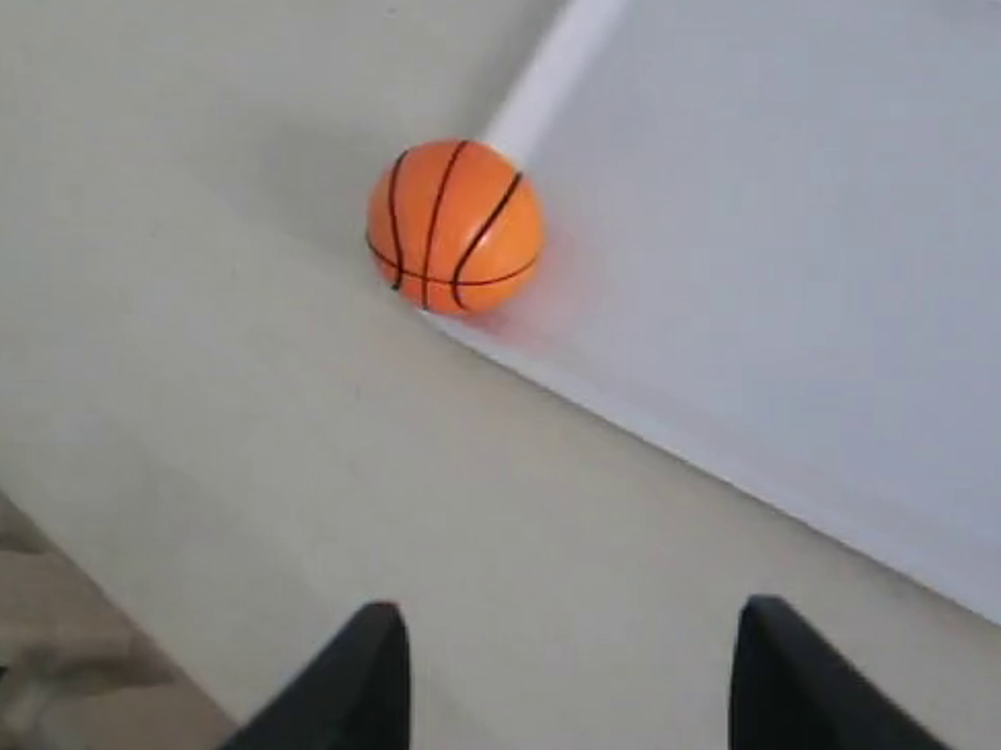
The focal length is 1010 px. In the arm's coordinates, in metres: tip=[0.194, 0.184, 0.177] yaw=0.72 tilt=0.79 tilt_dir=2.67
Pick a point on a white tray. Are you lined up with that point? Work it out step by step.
White tray: at (907, 261)
Spot straight below the gripper: (789, 742)
Offset right in the picture ≈ 0.046 m
Offset up in the picture ≈ 0.146 m
Picture right, in the arm's axes = (cos(yaw), sin(yaw)) = (cos(0.72), sin(0.72)) = (0.752, 0.659)
Picture up, in the arm's axes = (-sin(yaw), cos(yaw)) = (-0.659, 0.752)
Move = offset right * picture right + offset up * picture up = 0.046 * (0.752, 0.659) + 0.146 * (-0.659, 0.752) = (-0.062, 0.140) m
Goal = tip + move = (0.194, 0.184) + (-0.062, 0.140) = (0.132, 0.324) m
Distance to move = sqrt((-0.062)^2 + 0.140^2) = 0.153 m
Lined up (within 0.02 m)? 0.153 >= 0.02, so no
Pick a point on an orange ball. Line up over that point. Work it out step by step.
Orange ball: at (455, 227)
Spot straight below the gripper: (789, 742)
Offset right in the picture ≈ -0.087 m
Offset up in the picture ≈ 0.151 m
Picture right, in the arm's axes = (cos(yaw), sin(yaw)) = (cos(0.72), sin(0.72)) = (0.752, 0.659)
Picture up, in the arm's axes = (-sin(yaw), cos(yaw)) = (-0.659, 0.752)
Move = offset right * picture right + offset up * picture up = -0.087 * (0.752, 0.659) + 0.151 * (-0.659, 0.752) = (-0.165, 0.056) m
Goal = tip + move = (0.194, 0.184) + (-0.165, 0.056) = (0.029, 0.240) m
Distance to move = sqrt((-0.165)^2 + 0.056^2) = 0.174 m
Lined up before moving (within 0.02 m)? 0.174 >= 0.02, so no
